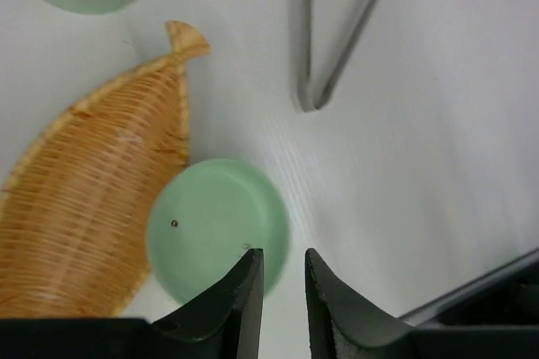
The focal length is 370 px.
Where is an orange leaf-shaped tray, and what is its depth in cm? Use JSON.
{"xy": [63, 251], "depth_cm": 26.5}
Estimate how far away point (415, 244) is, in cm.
36.4
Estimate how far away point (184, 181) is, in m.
0.267
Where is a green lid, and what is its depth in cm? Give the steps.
Position in the image: (221, 209)
Edges: (146, 238), (286, 219)
Apparent span = √((286 - 146)² + (238 - 219)²) = 141 px
Actual span ≈ 10.7 cm
Depth = focal length × actual span / apparent span = 370 × 10.7 / 141 = 28.1 cm
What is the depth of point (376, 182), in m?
0.345
